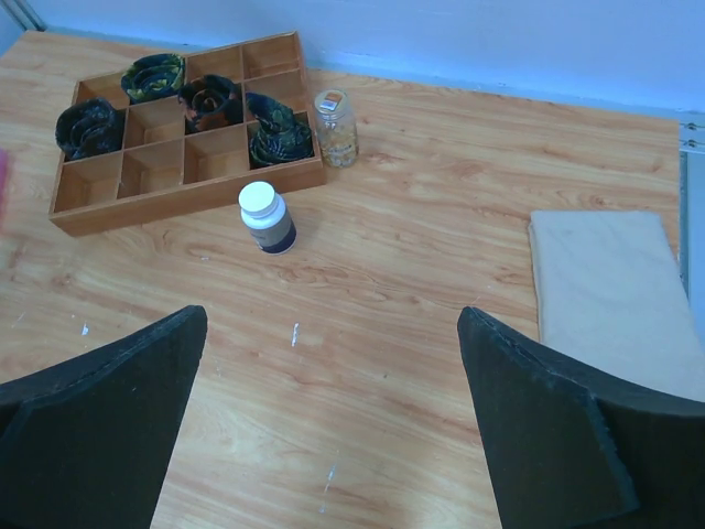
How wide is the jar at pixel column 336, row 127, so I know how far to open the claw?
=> roughly 4.7 cm
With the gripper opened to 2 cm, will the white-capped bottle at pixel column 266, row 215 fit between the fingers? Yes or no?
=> No.
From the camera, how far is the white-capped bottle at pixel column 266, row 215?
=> The white-capped bottle at pixel column 266, row 215 sits about 45.4 cm away.
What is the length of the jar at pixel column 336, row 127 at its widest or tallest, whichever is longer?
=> around 9.7 cm
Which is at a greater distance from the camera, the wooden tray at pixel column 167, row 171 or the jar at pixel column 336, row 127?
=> The wooden tray sits farther back.
